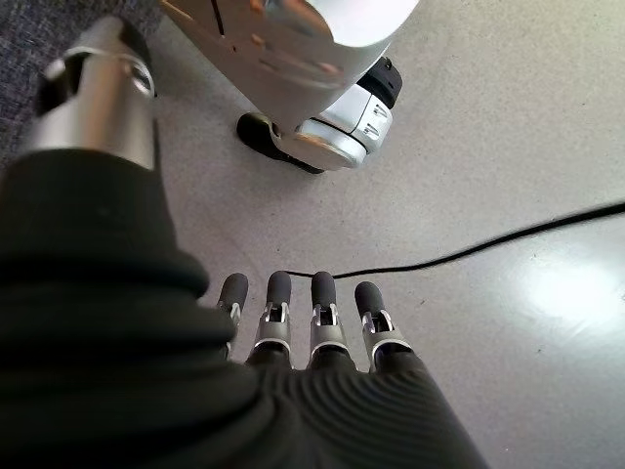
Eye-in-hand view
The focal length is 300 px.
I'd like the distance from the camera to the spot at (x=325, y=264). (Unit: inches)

It's 24.6 inches away.

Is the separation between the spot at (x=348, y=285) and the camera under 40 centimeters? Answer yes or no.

No

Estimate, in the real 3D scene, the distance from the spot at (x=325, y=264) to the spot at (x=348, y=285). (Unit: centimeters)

Roughly 6.5 centimeters in a straight line.

